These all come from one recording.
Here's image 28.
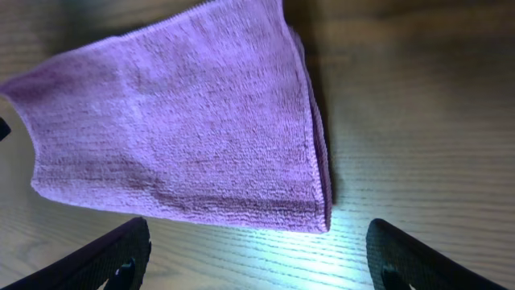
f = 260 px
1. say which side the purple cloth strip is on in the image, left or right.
left
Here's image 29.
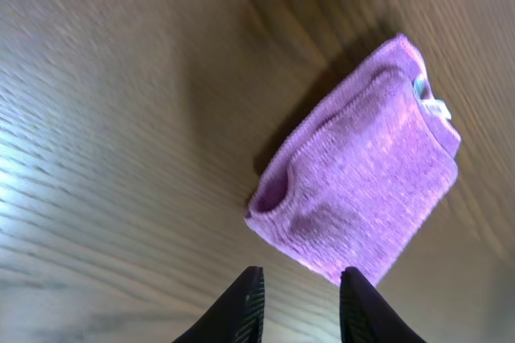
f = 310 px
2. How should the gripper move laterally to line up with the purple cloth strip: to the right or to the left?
right
